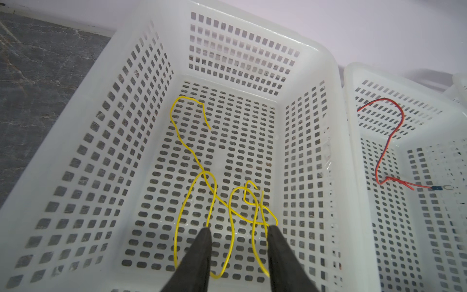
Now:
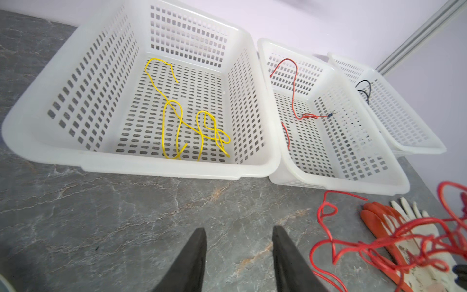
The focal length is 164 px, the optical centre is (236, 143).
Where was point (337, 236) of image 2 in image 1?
out of view
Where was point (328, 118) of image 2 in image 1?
[431, 191]
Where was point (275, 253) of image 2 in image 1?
on the gripper
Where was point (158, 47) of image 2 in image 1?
[198, 68]
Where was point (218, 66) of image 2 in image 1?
[274, 93]
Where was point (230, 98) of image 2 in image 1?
[286, 153]
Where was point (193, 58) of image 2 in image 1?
[242, 83]
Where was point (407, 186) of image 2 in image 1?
out of view
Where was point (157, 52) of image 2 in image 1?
[197, 74]
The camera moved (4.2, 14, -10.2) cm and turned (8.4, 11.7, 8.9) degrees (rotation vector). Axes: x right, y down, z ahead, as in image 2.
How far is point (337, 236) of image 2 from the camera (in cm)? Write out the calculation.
Match in image 1: out of view, so can't triangulate
Depth: about 30.8 cm
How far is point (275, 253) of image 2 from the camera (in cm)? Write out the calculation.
Match in image 1: it moves with the camera, so can't triangulate
Depth: about 9.0 cm
